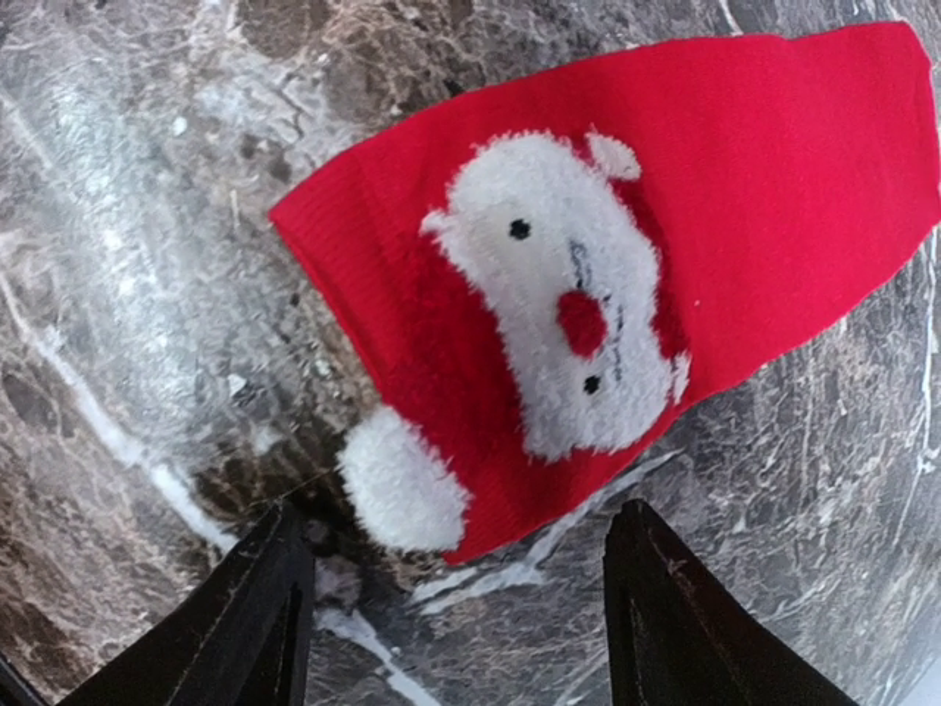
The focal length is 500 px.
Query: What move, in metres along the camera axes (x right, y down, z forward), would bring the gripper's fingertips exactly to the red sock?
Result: (0.019, -0.047, 0.001)
